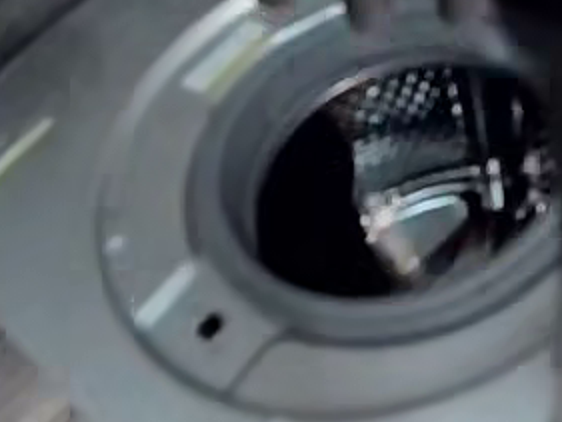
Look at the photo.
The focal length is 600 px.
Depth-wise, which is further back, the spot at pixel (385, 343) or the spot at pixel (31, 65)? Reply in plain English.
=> That would be the spot at pixel (31, 65).
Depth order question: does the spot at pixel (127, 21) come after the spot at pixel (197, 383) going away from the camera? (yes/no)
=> Yes.
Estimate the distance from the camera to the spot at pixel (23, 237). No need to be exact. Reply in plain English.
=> Roughly 54 centimetres.
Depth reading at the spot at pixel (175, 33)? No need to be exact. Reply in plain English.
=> Somewhere near 62 centimetres.
